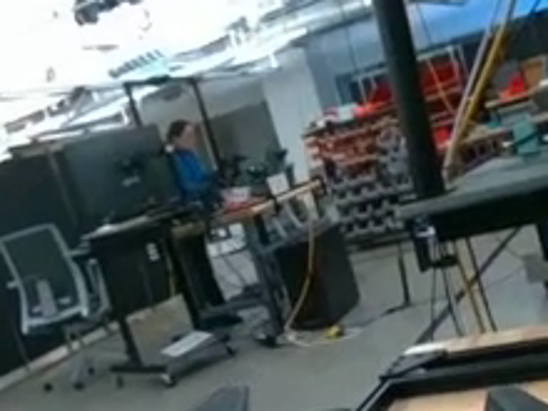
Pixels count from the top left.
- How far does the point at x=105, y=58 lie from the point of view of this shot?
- 17.9 feet
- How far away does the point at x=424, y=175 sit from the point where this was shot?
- 3.9 feet
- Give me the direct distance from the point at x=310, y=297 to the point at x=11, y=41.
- 8.5 feet
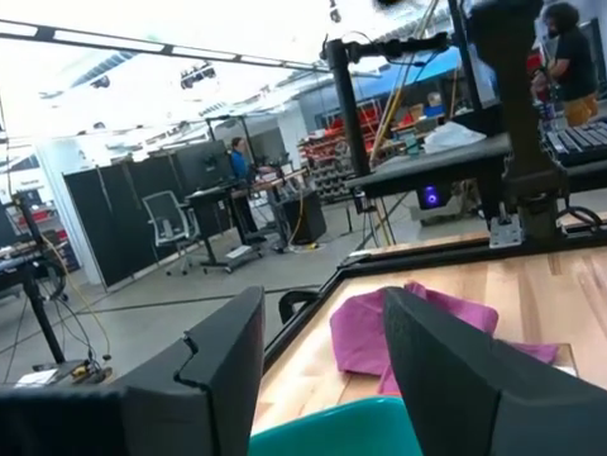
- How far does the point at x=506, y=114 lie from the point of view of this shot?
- 2.0 feet
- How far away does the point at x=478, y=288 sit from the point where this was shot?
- 2.0 feet
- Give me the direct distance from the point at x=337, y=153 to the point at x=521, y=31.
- 14.3 feet
